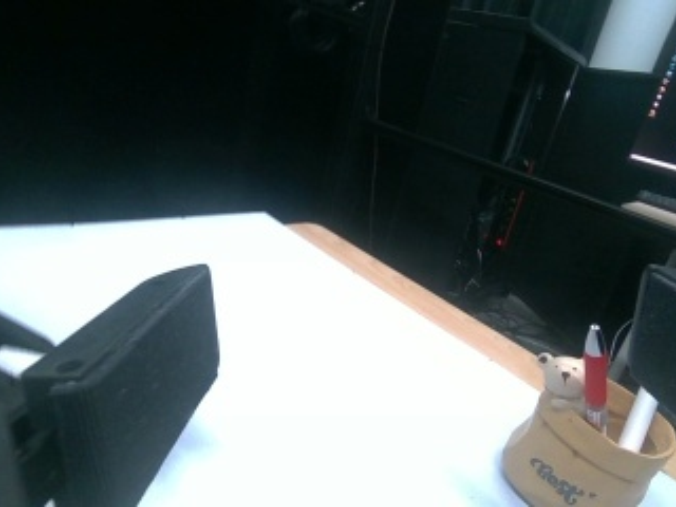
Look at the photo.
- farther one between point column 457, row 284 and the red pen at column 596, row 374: point column 457, row 284
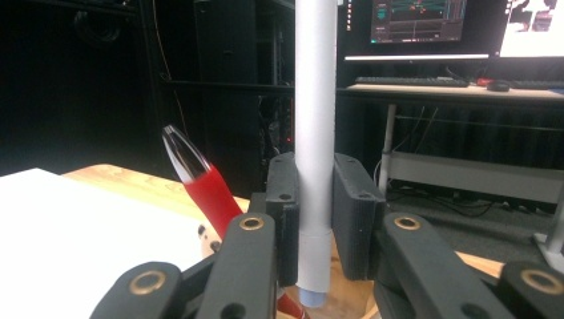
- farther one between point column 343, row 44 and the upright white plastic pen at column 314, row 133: point column 343, row 44
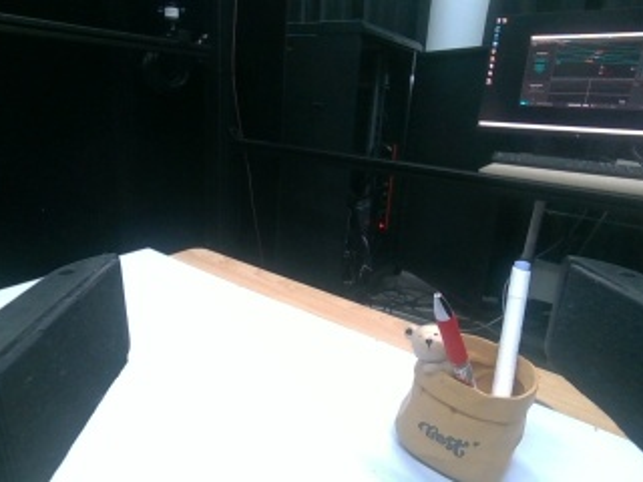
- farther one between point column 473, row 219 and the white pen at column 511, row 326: point column 473, row 219
